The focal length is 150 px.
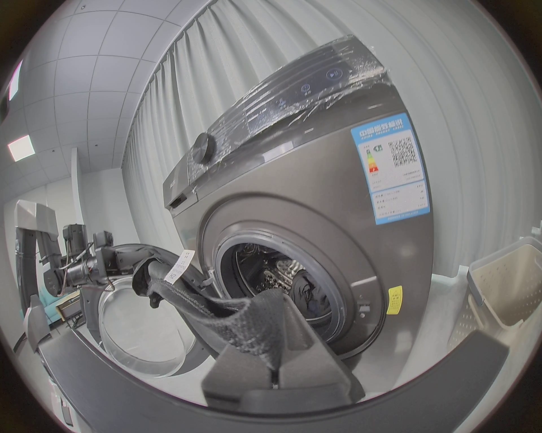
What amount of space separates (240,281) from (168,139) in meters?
1.54

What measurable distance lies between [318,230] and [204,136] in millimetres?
249

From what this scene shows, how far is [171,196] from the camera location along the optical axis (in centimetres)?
36.4

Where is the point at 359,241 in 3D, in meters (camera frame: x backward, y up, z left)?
(-0.164, -0.032, -0.109)

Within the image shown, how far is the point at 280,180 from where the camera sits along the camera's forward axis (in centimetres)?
19.5

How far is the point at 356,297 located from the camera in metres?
0.19

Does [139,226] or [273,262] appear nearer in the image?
[273,262]

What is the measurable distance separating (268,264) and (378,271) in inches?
22.25

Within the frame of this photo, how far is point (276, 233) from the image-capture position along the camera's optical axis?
0.24 meters

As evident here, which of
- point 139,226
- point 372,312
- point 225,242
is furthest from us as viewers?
point 139,226

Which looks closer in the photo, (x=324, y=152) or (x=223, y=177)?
(x=324, y=152)

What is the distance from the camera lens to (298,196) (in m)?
0.19

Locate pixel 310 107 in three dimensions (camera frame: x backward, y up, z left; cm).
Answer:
(-13.8, 12.3, -4.4)

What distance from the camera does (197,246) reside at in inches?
14.85

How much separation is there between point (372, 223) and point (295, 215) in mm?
100

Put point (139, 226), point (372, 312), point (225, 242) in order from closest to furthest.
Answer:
point (372, 312) → point (225, 242) → point (139, 226)

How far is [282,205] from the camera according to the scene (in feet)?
0.69

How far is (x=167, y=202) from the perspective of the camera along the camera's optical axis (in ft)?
1.26

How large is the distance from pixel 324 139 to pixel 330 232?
115 mm

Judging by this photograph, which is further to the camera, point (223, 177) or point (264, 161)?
point (223, 177)

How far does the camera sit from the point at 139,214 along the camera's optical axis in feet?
7.77

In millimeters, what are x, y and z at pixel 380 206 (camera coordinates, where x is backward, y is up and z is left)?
(-140, 11, -121)

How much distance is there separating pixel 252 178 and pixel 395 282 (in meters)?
0.25
